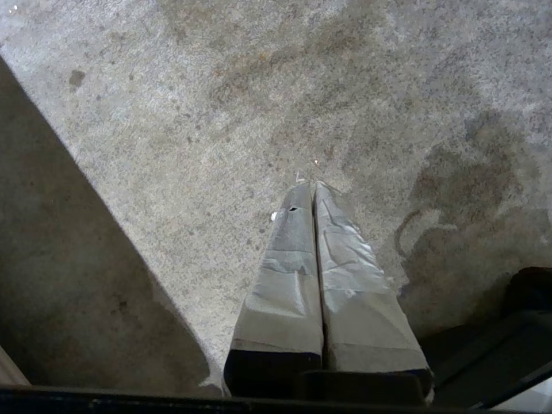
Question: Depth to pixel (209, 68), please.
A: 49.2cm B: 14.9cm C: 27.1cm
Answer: A

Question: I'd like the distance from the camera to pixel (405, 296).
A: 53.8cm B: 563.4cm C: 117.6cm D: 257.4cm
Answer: A

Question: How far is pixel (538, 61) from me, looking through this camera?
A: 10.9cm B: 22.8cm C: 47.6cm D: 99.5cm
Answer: C

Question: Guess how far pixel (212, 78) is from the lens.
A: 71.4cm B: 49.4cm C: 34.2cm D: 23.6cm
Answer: B

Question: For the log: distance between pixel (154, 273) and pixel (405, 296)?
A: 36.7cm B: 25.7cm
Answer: A

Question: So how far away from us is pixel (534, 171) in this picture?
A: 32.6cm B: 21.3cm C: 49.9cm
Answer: C

